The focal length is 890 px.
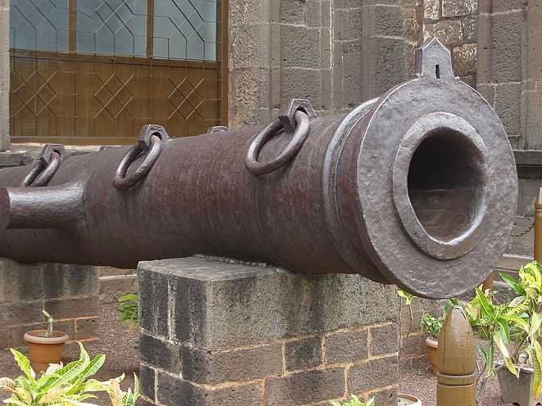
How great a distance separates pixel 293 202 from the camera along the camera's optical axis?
2.93 meters

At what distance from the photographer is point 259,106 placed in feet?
28.3

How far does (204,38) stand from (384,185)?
6.46 metres

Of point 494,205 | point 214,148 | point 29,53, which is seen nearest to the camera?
point 494,205

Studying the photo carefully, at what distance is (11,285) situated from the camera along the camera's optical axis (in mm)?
5406

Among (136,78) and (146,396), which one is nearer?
(146,396)

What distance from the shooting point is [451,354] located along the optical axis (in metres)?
2.21

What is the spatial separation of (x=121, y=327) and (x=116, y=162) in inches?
106

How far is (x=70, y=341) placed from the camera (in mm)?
5531

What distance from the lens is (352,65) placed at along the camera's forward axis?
29.4 feet

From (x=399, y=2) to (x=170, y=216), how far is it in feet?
19.3

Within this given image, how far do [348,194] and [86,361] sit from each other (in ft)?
2.94

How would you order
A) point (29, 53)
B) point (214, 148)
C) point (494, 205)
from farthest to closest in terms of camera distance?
point (29, 53), point (214, 148), point (494, 205)

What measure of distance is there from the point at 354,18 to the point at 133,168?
5626 mm

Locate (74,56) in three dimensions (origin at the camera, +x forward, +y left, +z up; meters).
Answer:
(8.02, 1.77, 1.32)

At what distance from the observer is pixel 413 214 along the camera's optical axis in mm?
2674

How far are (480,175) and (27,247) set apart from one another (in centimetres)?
295

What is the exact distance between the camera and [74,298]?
562 cm

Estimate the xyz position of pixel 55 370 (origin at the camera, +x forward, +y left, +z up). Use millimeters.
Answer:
(2442, 588, -457)

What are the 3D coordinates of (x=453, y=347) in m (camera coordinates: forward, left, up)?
(2.21, -0.45, -0.36)

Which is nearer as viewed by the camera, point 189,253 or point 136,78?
point 189,253

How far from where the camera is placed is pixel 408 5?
8.89 m

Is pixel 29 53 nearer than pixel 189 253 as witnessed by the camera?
No
